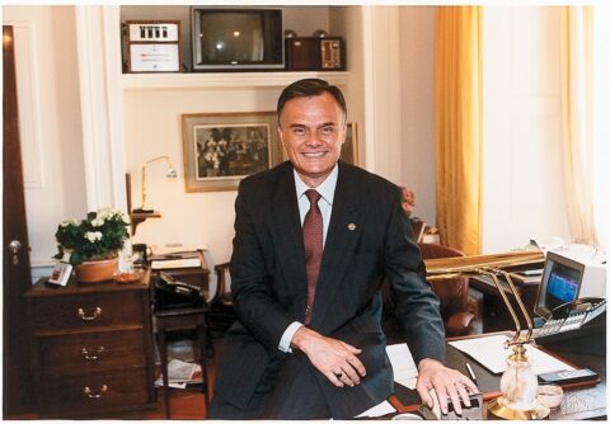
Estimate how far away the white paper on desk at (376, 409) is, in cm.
145.8
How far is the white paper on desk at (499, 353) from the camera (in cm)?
173.4
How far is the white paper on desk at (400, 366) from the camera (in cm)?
174.2
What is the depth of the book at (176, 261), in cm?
457.0
